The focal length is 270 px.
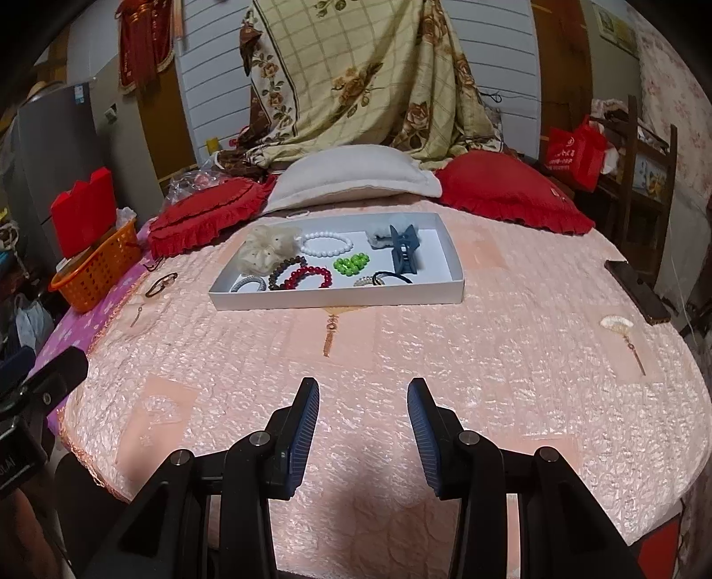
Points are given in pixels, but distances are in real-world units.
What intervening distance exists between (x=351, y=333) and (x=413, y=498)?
7.14 inches

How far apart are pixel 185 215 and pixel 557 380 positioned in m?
0.72

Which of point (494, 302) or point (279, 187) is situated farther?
point (279, 187)

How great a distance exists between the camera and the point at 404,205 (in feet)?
1.79

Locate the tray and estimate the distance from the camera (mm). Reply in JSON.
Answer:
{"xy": [338, 299], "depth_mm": 320}

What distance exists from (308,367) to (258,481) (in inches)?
8.36

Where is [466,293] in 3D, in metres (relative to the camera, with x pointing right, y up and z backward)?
(0.135, 0.029, -0.323)

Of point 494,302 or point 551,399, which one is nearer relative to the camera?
point 551,399

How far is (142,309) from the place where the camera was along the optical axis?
1.293 ft

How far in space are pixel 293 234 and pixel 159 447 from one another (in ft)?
1.16

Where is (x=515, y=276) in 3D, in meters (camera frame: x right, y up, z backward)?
(0.222, 0.057, -0.339)

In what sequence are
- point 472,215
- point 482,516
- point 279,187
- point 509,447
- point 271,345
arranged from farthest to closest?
point 279,187, point 472,215, point 271,345, point 509,447, point 482,516

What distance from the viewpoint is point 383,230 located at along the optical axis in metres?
0.40

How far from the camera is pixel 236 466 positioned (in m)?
0.06

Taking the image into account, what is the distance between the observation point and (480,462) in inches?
2.51

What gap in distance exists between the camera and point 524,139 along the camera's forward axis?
3.079 ft

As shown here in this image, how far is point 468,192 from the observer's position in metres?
0.51

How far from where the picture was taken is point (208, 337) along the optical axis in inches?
12.55
